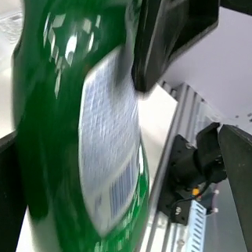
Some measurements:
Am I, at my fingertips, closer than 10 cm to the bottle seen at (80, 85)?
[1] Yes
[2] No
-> 1
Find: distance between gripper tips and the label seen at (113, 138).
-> 27 mm.
